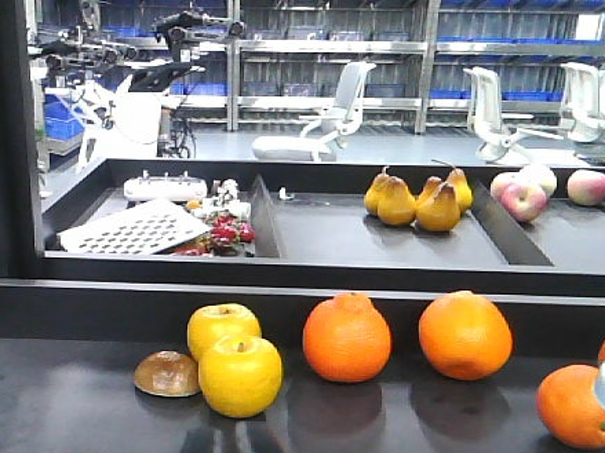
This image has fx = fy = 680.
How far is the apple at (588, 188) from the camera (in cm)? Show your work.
Real size ≈ 7.7 cm
Opposite edges: (588, 170), (588, 205)
Size in pixels = 205 − 170 = 35 px
Depth = focal length × real size ÷ size in pixels = 680 × 7.7 ÷ 35 = 149.6 cm
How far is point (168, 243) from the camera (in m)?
1.11
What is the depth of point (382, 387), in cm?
76.0
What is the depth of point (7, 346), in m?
0.85
